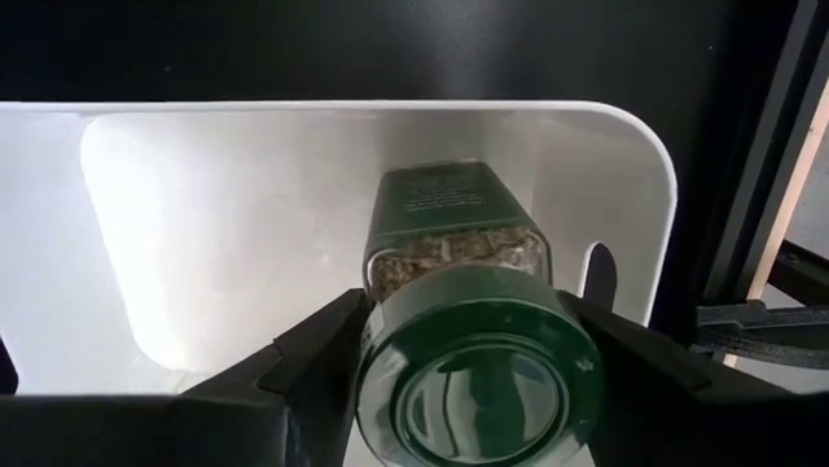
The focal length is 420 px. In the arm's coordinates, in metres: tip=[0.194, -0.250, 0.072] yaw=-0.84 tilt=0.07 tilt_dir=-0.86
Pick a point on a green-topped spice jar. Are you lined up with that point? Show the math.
Green-topped spice jar: pixel (463, 350)
Going straight down, the gripper lands at: (463, 307)
Gap right in the picture ≈ -0.007 m
Gap up in the picture ≈ 0.014 m (as if seen from straight overhead; perspective puts the point's pixel below the landing spot)
Picture right, in the arm's axes = (cos(yaw), sin(yaw)) = (cos(-0.84), sin(-0.84)) = (0.667, -0.745)
Picture up, in the arm's axes = (-sin(yaw), cos(yaw)) = (0.745, 0.667)
Move = gap right * picture right + gap up * picture up = -0.007 * (0.667, -0.745) + 0.014 * (0.745, 0.667) = (0.006, 0.015) m
New position = tip + move = (0.194, -0.250) + (0.006, 0.015) = (0.200, -0.235) m
Length of the move = sqrt(0.006^2 + 0.015^2) = 0.016 m
Lined up (within 0.02 m)? 0.016 < 0.02, so yes
